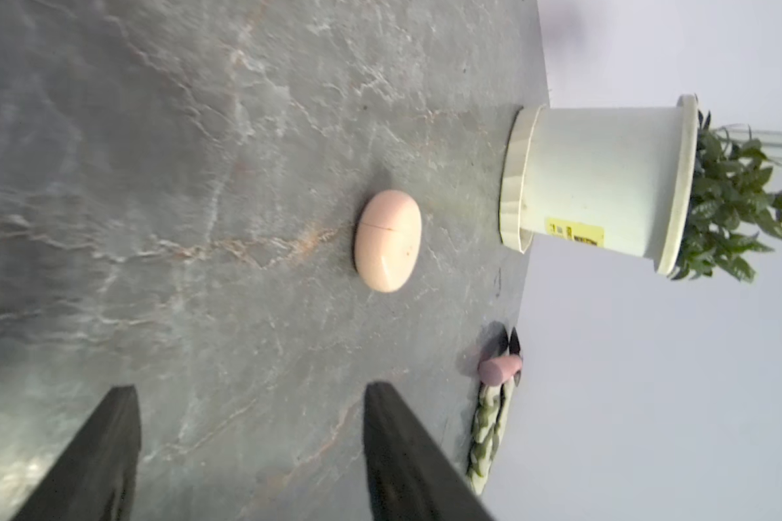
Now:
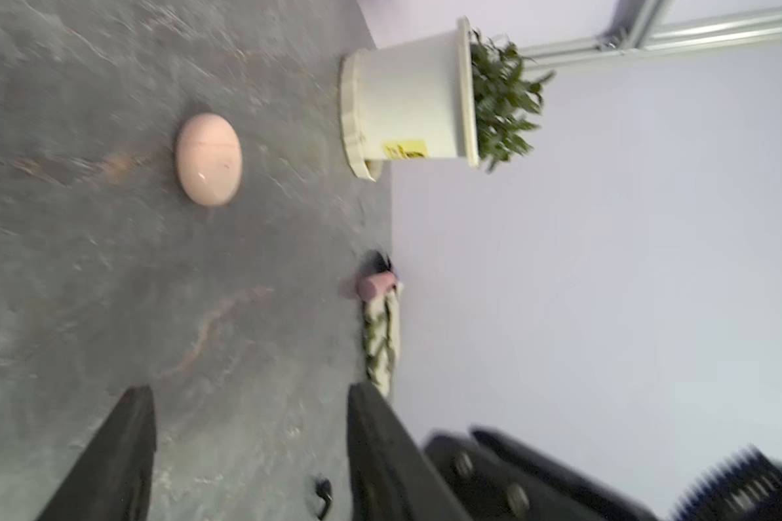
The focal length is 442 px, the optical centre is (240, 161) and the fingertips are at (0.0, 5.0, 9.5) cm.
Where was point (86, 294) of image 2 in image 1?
[258, 379]
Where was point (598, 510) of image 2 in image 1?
out of view
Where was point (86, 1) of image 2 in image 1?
[313, 68]
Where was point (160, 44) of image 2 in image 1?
[365, 109]
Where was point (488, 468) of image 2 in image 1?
out of view
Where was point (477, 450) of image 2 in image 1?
out of view
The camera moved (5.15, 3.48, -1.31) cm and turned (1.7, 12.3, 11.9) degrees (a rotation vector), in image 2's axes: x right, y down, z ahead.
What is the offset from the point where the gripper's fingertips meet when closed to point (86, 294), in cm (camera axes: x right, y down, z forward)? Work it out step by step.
In image 1: (258, 379)
Lens distortion: small
Without the rotation = (258, 379) rotated by (-1.7, -12.3, -11.9) degrees = (210, 398)
Shift in x = 210 - 86 = 124 px
Pixels from centre = 210 - 240 = -30 px
Depth = (focal length * move right - pixels from centre * move ahead) / shift = (442 * 5.15 - (-30) * (-1.31)) / 124 = (2276.3 - 39.3) / 124 = 2237 / 124 = 18.0 cm
Right of the camera ~ -6.3 cm
Down from the camera ~ 5.1 cm
From the fingertips = (right, down, depth) - fingertips = (-6.3, 5.1, 18.0) - (0.0, 5.0, 9.5) = (-6.3, 0.1, 8.5) cm
Would closing now pinch that exact spot? no
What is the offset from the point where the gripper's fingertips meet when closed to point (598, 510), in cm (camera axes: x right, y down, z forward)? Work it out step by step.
In image 1: out of view, so can't triangulate
Estimated depth ~ 13.0 cm
Right of the camera ~ 10.5 cm
Down from the camera ~ 9.7 cm
From the fingertips = (right, down, depth) - fingertips = (10.5, 9.7, 13.0) - (0.0, 5.0, 9.5) = (10.5, 4.7, 3.5) cm
Would closing now pinch that exact spot? no
